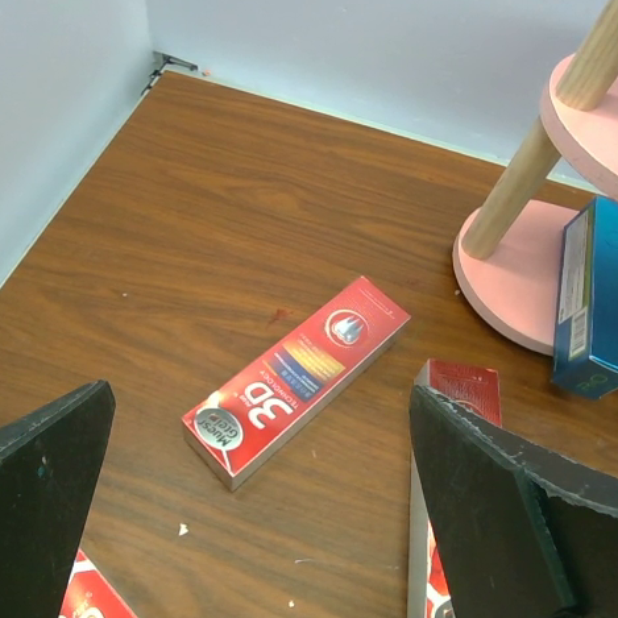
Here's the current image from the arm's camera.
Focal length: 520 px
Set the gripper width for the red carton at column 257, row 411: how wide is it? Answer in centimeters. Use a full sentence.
Width-wise, the red carton at column 257, row 411 comes in at 5.8 centimeters.

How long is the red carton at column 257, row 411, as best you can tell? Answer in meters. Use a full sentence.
Taking its longest dimension, the red carton at column 257, row 411 measures about 0.194 meters.

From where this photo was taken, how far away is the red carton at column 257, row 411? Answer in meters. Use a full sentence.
Seen from the camera, the red carton at column 257, row 411 lies at a depth of 0.366 meters.

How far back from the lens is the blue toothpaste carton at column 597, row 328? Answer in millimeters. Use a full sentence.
From the lens, the blue toothpaste carton at column 597, row 328 is about 392 millimeters away.

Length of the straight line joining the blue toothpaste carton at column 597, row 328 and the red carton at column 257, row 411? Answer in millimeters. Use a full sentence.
In the real scene, the blue toothpaste carton at column 597, row 328 and the red carton at column 257, row 411 are separated by 268 millimeters, point to point.

